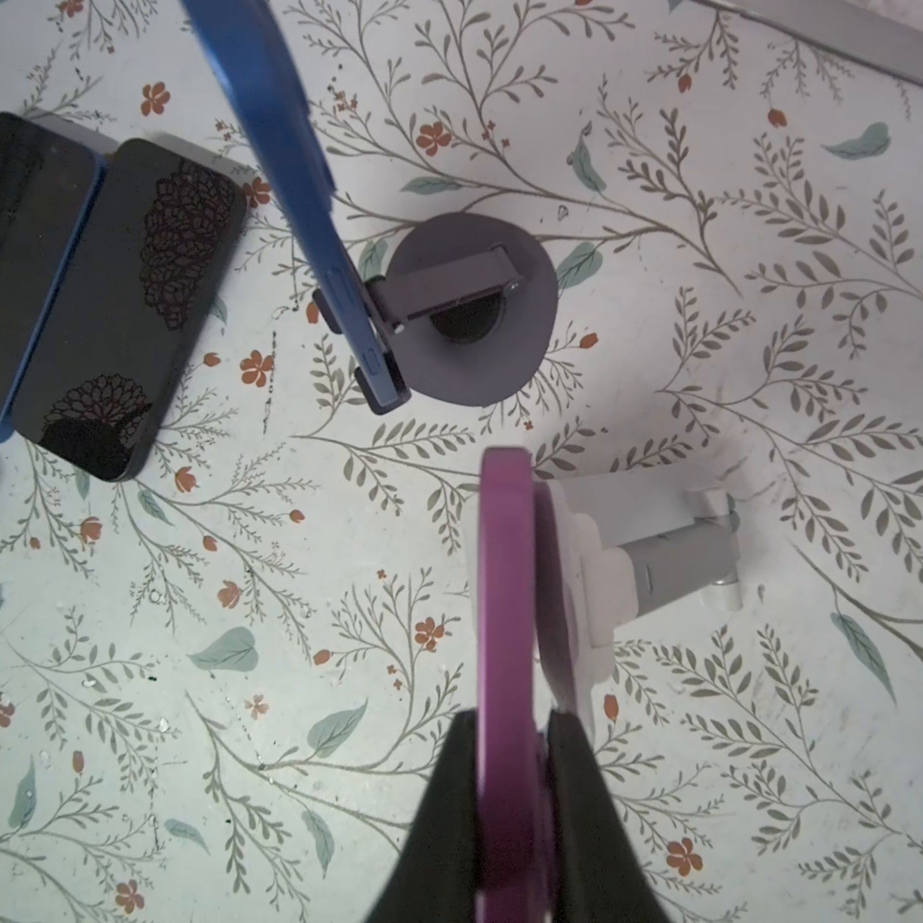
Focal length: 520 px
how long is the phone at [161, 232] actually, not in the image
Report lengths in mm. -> close to 146 millimetres
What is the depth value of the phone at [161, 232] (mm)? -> Maybe 245 millimetres.
